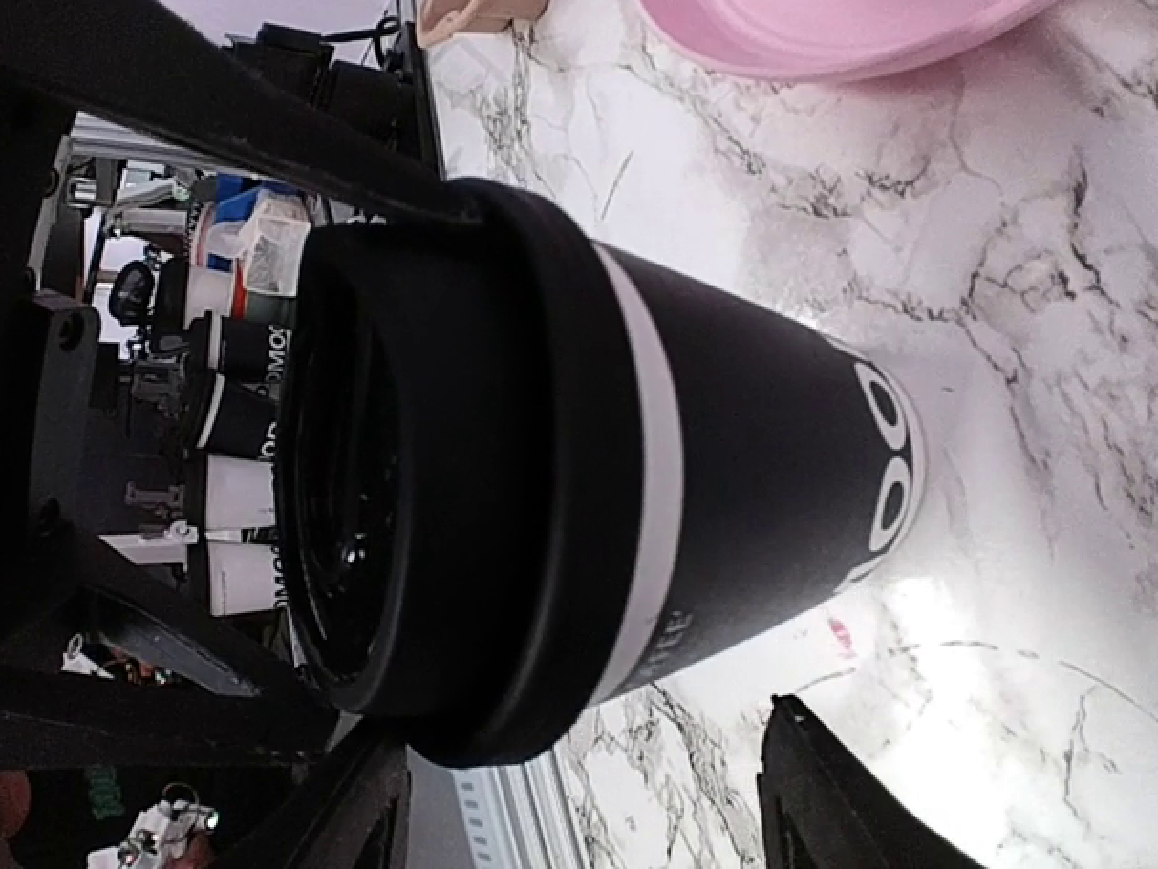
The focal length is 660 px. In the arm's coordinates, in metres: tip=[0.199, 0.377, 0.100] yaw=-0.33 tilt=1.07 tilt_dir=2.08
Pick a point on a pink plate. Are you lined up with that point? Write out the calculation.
Pink plate: at (750, 14)
Going straight down, the gripper lands at: (586, 739)
Error right in the picture ≈ -0.011 m (measured in the arm's xy plane; from this camera angle, the point appears right of the landing spot)
Error up in the picture ≈ 0.189 m
Picture right, in the arm's axes = (cos(yaw), sin(yaw)) = (cos(-0.33), sin(-0.33)) = (0.946, -0.324)
Picture up, in the arm's axes = (-sin(yaw), cos(yaw)) = (0.324, 0.946)
Move = error right × picture right + error up × picture up = -0.011 × (0.946, -0.324) + 0.189 × (0.324, 0.946) = (0.051, 0.182) m
Target = tip + move = (0.199, 0.377) + (0.051, 0.182) = (0.250, 0.559) m
Distance to move = √(0.051² + 0.182²) = 0.189 m
Lined up (within 0.02 m)? 0.189 ≥ 0.02, so no
